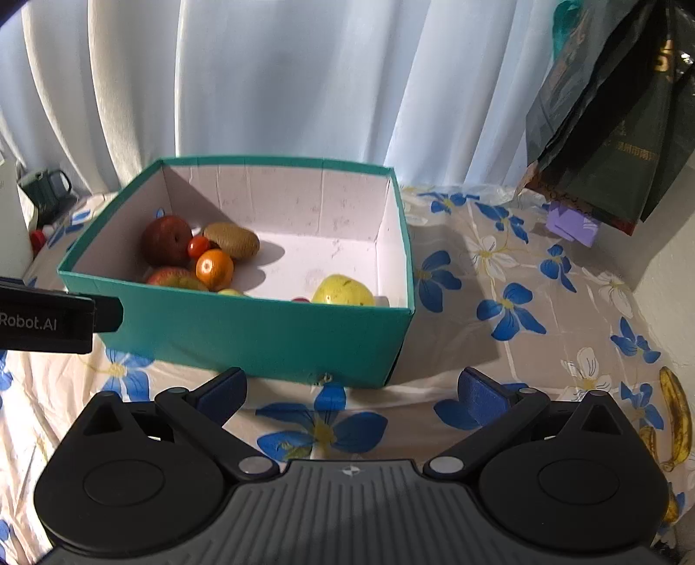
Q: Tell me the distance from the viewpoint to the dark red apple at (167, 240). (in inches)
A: Approximately 11.8 in
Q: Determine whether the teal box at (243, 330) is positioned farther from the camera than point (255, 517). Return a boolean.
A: True
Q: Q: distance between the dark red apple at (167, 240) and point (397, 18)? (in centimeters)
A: Approximately 41.6 cm
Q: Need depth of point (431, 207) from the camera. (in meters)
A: Approximately 0.481 m
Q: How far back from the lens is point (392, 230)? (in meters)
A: Approximately 0.312 m
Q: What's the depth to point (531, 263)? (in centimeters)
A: Approximately 42.7 cm
